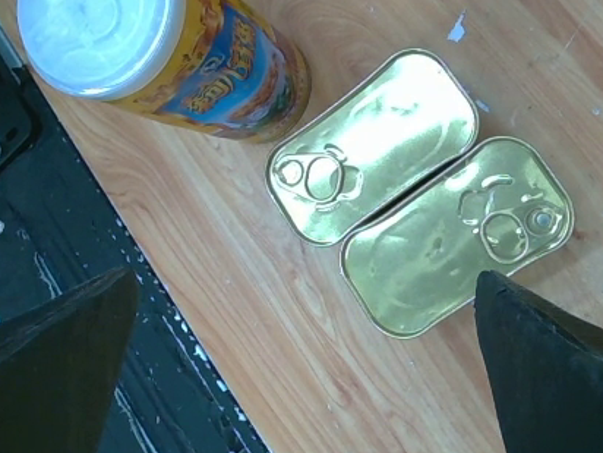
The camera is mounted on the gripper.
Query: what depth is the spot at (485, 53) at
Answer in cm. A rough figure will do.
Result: Around 29 centimeters
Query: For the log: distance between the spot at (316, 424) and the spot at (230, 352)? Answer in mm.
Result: Around 65 millimeters
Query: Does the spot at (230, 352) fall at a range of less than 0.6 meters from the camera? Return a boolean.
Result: True
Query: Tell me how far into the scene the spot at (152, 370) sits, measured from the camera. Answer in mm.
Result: Around 358 millimeters
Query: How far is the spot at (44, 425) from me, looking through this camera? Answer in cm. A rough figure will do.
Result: Around 11 centimeters
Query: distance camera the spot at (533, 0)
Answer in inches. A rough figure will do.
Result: Around 11 inches
